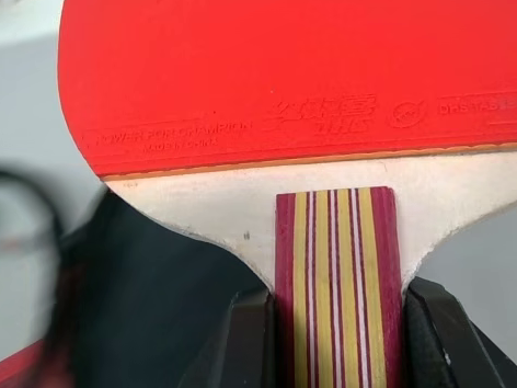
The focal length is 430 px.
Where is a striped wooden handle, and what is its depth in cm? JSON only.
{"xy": [336, 316], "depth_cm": 8.0}
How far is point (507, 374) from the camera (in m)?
0.07
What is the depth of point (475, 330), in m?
0.07
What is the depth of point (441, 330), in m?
0.07
